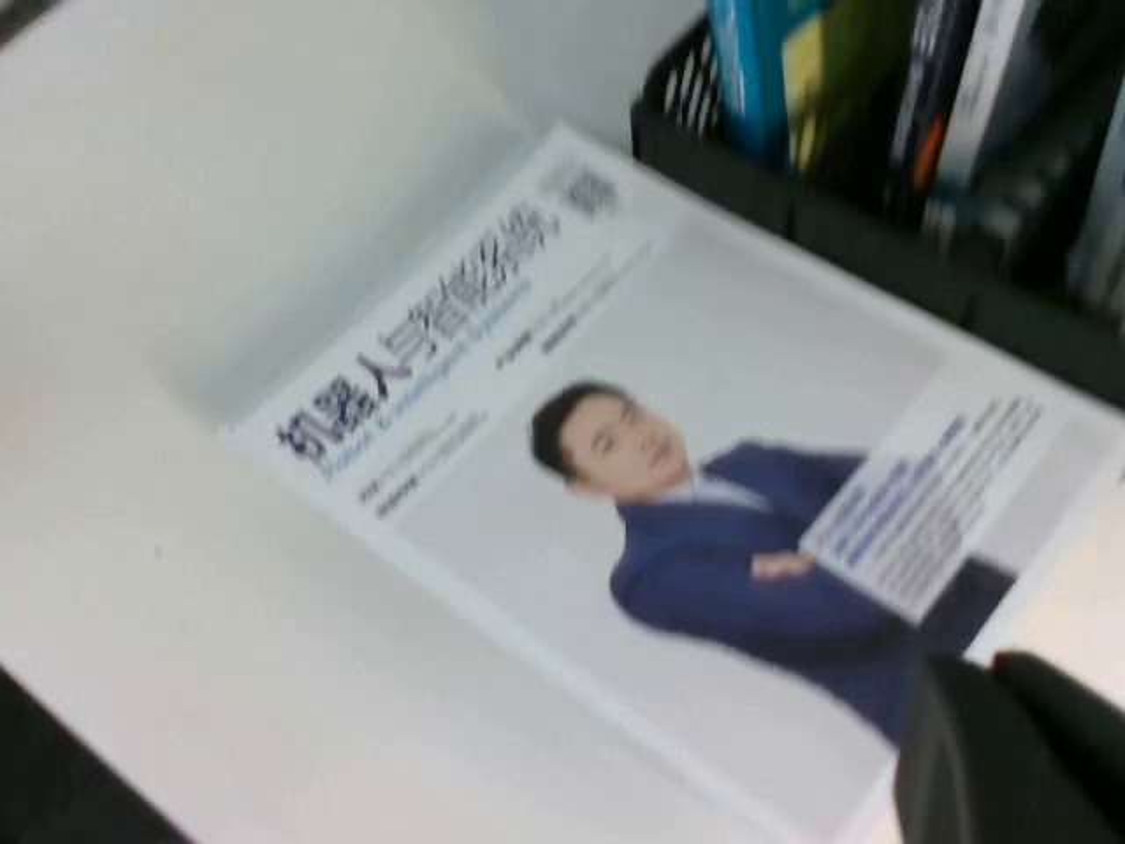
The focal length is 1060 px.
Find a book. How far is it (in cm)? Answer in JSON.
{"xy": [712, 479], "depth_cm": 42.0}
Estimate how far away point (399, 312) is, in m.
0.474
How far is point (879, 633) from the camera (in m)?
0.387
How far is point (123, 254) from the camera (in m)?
0.548
